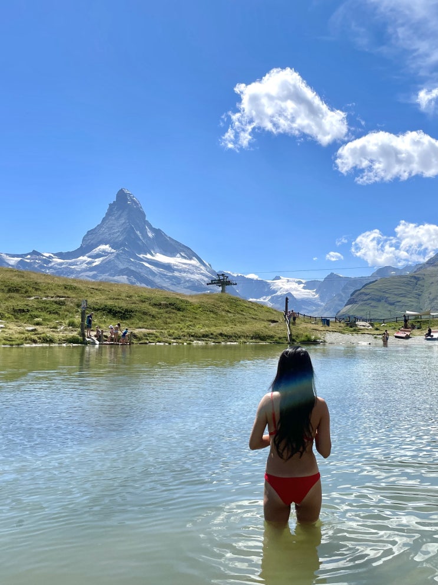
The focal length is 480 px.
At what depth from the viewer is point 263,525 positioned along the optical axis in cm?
666

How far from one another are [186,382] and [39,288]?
2144 inches

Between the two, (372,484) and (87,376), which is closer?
(372,484)

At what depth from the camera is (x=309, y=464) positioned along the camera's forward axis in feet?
19.2

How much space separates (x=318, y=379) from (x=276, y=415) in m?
19.0

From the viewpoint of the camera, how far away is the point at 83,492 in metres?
8.03

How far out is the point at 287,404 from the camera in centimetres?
576

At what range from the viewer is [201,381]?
869 inches

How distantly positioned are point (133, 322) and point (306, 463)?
5718 centimetres

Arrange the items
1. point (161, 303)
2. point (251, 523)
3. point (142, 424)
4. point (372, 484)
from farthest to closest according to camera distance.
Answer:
point (161, 303) > point (142, 424) > point (372, 484) > point (251, 523)

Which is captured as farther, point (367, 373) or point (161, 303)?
point (161, 303)

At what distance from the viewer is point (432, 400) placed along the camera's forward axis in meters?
17.5

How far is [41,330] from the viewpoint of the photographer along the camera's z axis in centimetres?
4838

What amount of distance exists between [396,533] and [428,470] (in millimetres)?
3117

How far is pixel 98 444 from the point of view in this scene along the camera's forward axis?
11.1 meters

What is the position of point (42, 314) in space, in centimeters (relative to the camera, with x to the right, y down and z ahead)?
(-2102, 267, 5747)

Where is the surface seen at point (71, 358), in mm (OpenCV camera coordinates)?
(-9601, 4301, 31391)

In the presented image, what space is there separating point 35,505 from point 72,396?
9.98 metres

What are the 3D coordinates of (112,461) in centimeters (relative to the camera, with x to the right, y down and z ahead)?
(-217, 344, 982)

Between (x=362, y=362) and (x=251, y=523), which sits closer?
(x=251, y=523)

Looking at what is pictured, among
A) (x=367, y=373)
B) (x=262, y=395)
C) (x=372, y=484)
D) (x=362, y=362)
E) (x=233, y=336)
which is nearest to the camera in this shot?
(x=372, y=484)

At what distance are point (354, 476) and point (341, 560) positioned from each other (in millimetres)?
3312

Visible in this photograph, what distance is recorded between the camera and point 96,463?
380 inches
